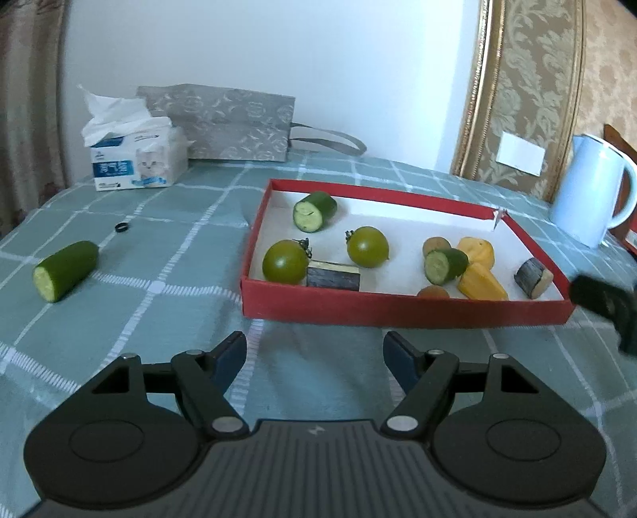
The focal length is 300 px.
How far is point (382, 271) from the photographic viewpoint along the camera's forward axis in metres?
0.259

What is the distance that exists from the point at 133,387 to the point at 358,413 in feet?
0.389

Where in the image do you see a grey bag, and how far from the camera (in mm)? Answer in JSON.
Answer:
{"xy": [223, 124], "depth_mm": 443}

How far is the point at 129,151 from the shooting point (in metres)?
0.324

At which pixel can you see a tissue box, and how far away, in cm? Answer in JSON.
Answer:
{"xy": [135, 159], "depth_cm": 33.1}

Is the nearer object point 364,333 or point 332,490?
point 332,490

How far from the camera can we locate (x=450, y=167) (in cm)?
69.2

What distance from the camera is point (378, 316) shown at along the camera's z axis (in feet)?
0.646

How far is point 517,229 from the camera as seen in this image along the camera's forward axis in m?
0.324

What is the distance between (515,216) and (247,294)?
0.517 m

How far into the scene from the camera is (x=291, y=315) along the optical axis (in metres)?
0.194

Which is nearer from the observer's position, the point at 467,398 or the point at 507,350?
the point at 467,398

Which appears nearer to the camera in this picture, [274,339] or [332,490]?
[332,490]

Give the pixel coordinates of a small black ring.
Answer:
(122, 227)

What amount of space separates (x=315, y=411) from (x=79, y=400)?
119mm

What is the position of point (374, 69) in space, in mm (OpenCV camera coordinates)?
(149, -507, 639)

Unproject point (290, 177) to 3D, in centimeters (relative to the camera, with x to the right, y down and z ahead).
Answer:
(-3.9, -13.4, 43.6)

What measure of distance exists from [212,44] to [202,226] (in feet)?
2.093

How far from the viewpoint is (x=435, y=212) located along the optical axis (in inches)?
13.99

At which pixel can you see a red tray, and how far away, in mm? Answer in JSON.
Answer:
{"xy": [398, 307], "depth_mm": 191}

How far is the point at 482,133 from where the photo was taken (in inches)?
24.74
